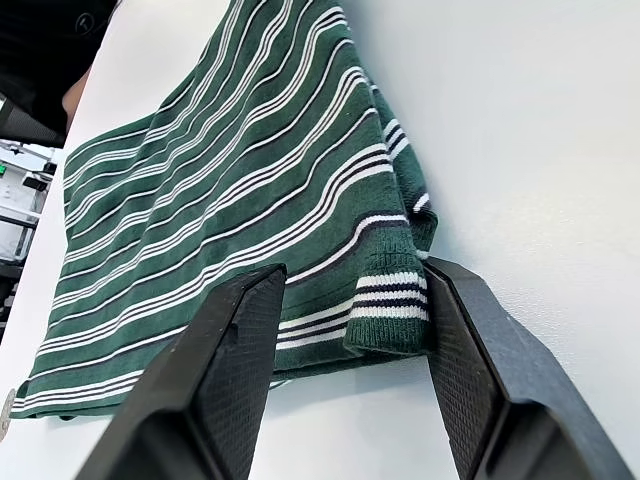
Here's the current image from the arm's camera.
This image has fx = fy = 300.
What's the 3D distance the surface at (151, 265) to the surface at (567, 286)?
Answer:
roughly 9 inches
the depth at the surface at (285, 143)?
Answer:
roughly 6 inches
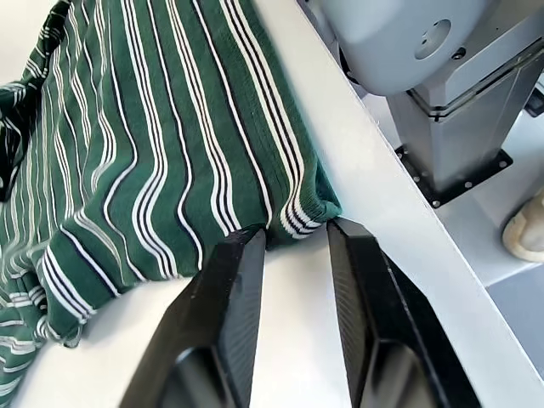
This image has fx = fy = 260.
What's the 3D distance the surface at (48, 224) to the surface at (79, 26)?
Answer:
roughly 9 inches
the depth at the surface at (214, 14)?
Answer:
roughly 6 inches
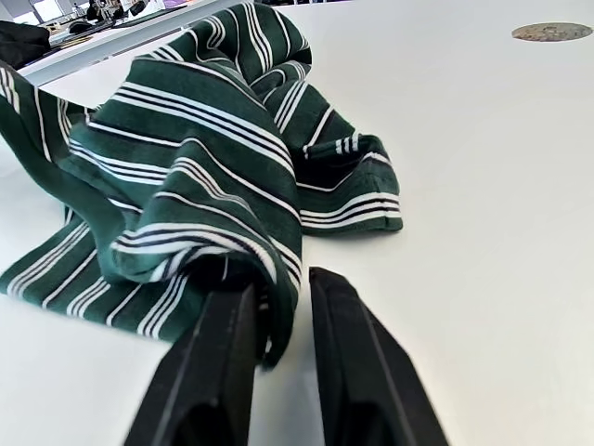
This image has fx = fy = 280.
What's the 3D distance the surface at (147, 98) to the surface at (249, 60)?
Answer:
roughly 3 inches
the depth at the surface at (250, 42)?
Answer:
roughly 7 inches
